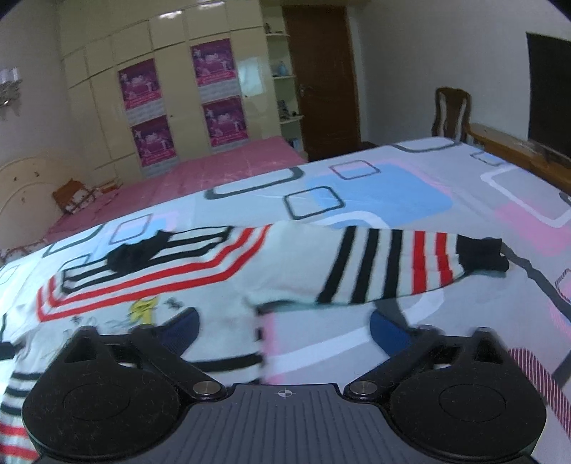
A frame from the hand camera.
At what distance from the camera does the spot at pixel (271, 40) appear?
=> From the lens, the spot at pixel (271, 40) is about 7.3 ft away.
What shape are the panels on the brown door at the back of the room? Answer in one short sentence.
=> The door's panels look rectangular.
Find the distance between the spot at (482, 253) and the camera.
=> As far as I can tell, the spot at (482, 253) is 0.9 ft from the camera.
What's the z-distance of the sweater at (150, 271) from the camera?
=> From the lens, the sweater at (150, 271) is about 1.3 ft away.
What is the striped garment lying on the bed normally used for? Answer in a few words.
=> Wearing on the upper body
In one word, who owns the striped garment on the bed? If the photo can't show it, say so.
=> Unknown
